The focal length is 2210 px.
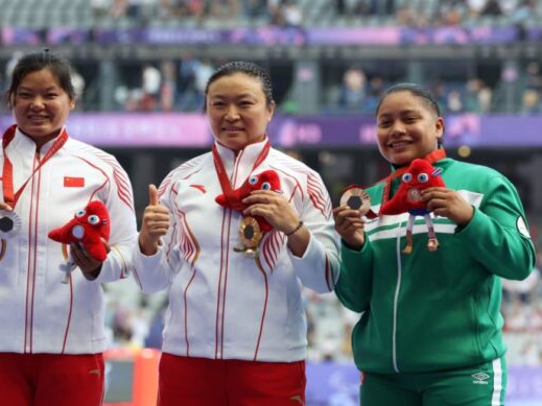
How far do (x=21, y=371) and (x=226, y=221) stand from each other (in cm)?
90

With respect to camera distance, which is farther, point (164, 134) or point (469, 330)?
point (164, 134)

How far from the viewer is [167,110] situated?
4945 cm

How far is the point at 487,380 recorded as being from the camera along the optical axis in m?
7.43

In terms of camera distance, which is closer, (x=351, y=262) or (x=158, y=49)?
(x=351, y=262)

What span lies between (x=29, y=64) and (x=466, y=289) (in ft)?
5.97

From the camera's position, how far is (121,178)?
8.38 meters

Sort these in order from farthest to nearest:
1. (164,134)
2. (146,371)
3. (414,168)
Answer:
(164,134)
(146,371)
(414,168)

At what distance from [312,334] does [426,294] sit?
27.2m

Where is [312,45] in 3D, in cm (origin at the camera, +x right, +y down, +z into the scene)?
(97, -365, 5129)

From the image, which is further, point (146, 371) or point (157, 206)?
point (146, 371)

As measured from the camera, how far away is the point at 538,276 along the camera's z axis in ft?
131

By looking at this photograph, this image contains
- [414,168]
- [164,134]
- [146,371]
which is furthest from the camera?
[164,134]

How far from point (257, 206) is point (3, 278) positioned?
101 centimetres

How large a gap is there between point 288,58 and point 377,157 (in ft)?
16.6

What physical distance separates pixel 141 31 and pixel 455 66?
7423 millimetres

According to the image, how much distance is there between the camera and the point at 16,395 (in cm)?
770

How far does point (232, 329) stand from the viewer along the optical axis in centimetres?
780

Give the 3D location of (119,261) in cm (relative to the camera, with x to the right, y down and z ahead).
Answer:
(-55, 21, 800)

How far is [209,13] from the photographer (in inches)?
2064

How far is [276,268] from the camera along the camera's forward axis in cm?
794

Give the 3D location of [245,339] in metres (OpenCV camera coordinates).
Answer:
(-0.09, 0.48, 7.80)

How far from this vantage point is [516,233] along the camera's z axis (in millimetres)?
7428
